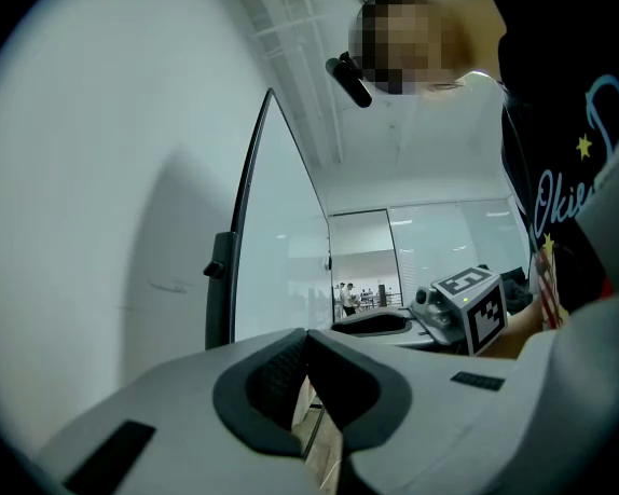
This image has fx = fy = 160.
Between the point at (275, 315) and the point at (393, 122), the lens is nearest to the point at (275, 315).
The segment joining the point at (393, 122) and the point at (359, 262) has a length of 7 feet.
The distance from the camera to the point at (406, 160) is 8 feet.
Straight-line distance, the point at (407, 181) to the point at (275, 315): 9 feet.
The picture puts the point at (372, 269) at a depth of 8 feet.
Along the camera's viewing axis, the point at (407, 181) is 7 feet out.
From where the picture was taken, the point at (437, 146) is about 7 feet away.
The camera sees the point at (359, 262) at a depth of 8 feet.
